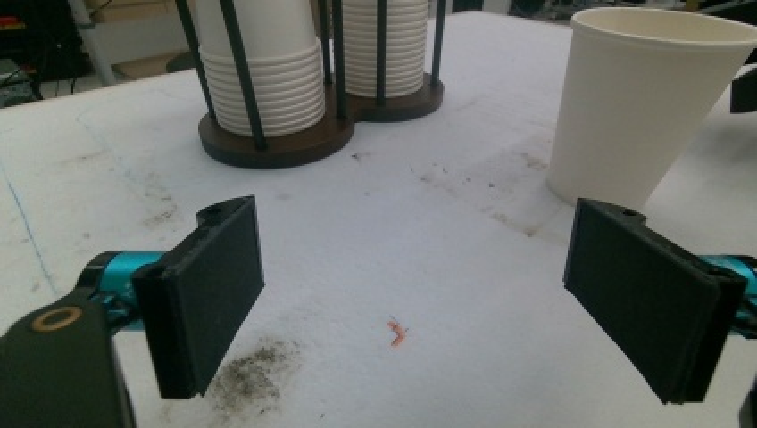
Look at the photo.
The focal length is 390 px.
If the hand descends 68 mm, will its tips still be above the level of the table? No.
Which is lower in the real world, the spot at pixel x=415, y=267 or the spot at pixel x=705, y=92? spot at pixel x=415, y=267
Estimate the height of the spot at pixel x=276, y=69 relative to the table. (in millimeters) 55
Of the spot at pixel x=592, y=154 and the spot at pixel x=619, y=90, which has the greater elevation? spot at pixel x=619, y=90
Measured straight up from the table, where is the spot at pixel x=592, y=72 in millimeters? 72
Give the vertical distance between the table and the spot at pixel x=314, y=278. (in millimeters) 0
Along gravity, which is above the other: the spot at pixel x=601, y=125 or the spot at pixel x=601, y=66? spot at pixel x=601, y=66
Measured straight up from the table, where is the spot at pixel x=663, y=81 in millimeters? 74
